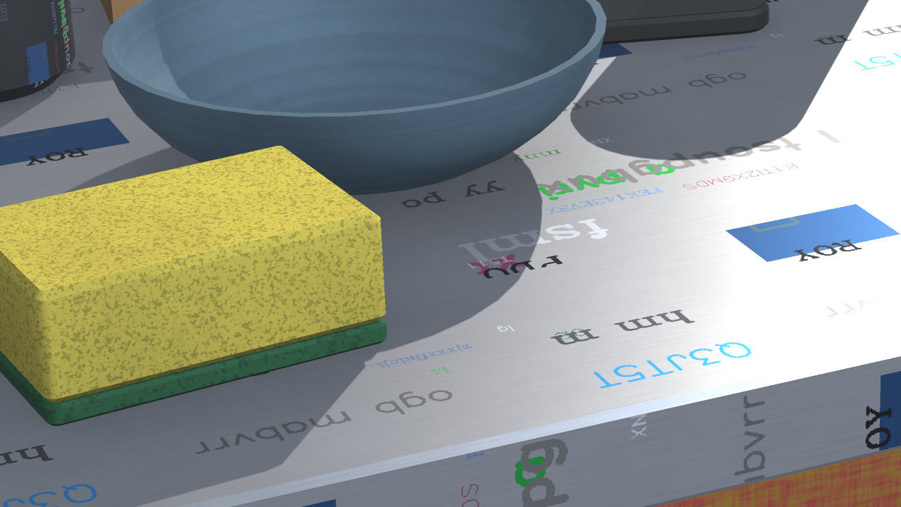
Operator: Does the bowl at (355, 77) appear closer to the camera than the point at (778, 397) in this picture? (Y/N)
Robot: N.
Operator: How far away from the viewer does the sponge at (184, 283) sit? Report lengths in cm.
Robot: 70.7
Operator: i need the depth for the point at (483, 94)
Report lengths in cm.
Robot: 79.5
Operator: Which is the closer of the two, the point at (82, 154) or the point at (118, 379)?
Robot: point at (118, 379)
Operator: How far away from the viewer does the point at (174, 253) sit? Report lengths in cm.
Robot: 71.0
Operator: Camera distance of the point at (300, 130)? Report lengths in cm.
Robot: 78.8
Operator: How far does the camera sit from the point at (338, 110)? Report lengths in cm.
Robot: 89.4
